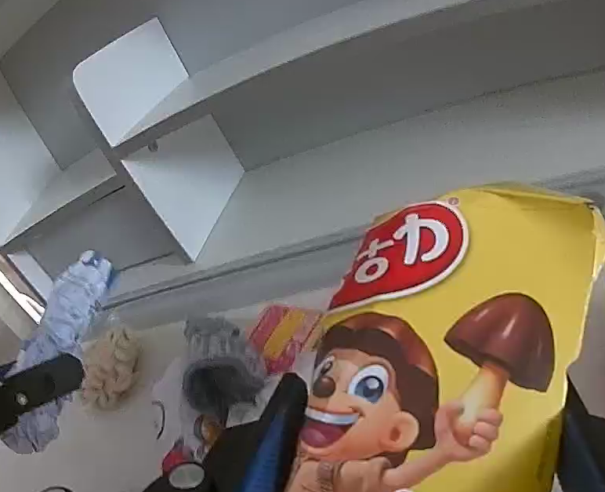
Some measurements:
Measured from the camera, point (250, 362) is 24 centimetres away.
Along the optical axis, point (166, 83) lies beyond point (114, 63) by 6 centimetres.
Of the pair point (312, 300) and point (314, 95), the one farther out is point (314, 95).
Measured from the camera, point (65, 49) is 48 centimetres away.
